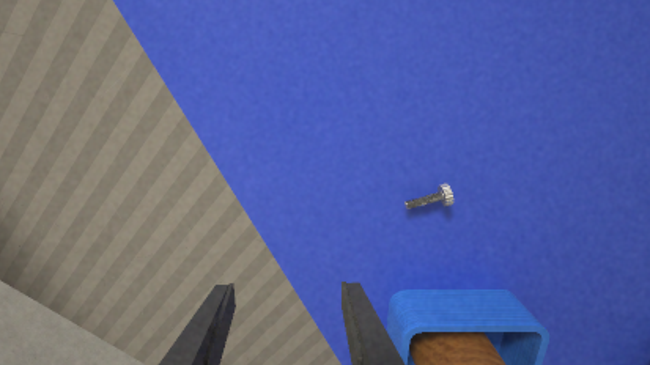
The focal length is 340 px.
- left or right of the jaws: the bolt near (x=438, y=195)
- right
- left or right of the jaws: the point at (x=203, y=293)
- left
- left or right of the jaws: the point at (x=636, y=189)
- right
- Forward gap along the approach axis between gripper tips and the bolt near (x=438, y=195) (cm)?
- about 11.4 cm
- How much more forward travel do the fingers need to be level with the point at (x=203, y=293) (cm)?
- about 12.7 cm
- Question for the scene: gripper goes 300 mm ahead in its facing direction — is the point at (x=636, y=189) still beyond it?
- no
